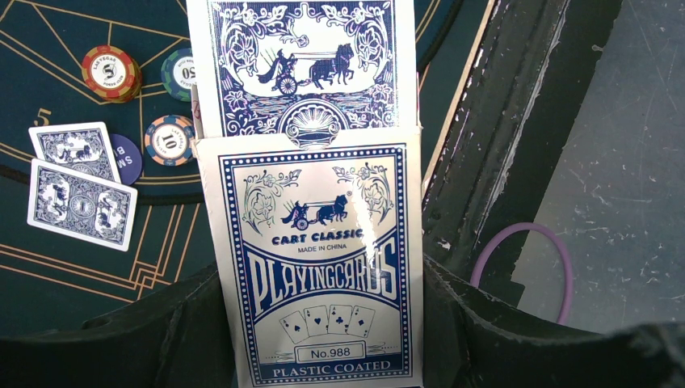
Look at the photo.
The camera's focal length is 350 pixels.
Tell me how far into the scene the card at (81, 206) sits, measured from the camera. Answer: 30.3 centimetres
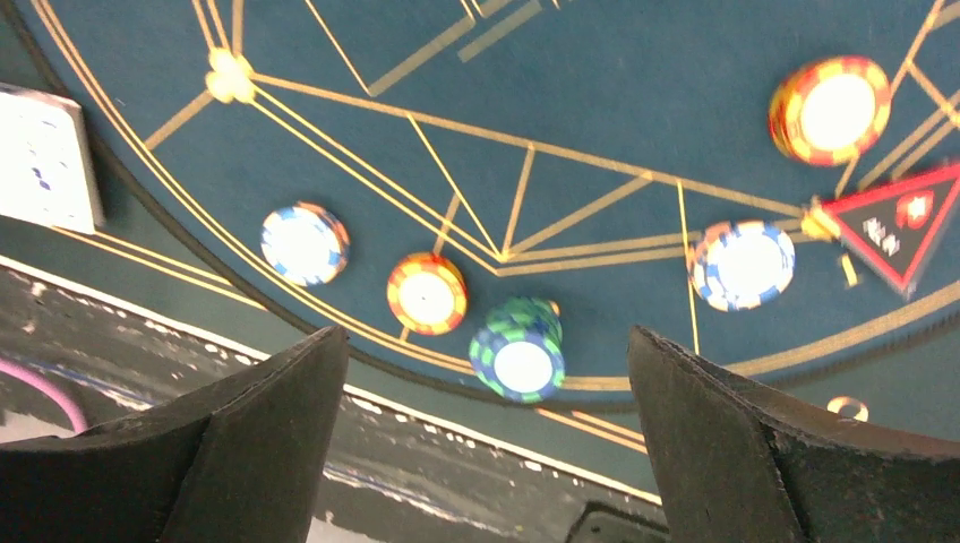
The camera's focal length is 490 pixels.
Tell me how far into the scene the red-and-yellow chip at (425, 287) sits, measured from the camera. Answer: 25.0 centimetres
